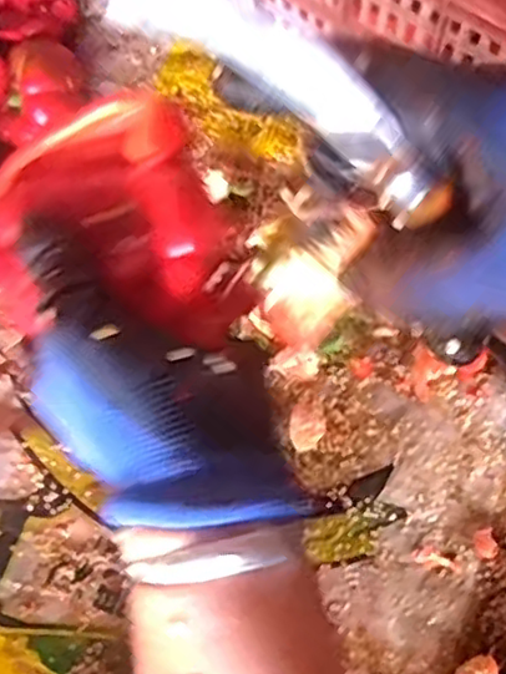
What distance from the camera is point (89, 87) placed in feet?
2.725

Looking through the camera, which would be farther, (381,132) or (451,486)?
(451,486)

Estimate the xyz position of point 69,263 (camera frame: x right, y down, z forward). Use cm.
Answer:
(-6.8, -2.7, 29.4)

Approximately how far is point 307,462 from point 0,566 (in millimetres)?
291

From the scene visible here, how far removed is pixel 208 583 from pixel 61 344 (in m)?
0.095

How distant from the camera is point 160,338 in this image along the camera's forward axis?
280 millimetres

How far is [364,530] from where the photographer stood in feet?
2.273

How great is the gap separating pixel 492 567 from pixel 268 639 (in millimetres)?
513

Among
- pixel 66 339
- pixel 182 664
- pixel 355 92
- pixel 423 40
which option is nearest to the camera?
pixel 355 92

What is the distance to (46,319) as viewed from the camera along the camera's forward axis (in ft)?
0.905

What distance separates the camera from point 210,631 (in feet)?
0.782

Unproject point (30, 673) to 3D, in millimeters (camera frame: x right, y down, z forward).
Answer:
(-197, 298, 679)

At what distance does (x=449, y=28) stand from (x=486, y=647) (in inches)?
20.24

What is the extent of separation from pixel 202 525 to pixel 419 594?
19.67 inches

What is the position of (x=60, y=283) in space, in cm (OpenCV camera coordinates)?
(-7.0, -1.9, 28.6)

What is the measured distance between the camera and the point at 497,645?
677 millimetres

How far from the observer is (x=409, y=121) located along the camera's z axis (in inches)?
8.78

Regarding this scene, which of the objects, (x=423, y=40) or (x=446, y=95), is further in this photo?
(x=423, y=40)

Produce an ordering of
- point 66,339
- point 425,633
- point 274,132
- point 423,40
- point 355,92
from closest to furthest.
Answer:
point 355,92 → point 66,339 → point 423,40 → point 425,633 → point 274,132

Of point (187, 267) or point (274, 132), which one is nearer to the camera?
point (187, 267)

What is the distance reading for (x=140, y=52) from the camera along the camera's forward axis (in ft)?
2.818

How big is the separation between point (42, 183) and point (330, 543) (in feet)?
1.541

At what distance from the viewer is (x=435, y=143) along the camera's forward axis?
0.224 meters
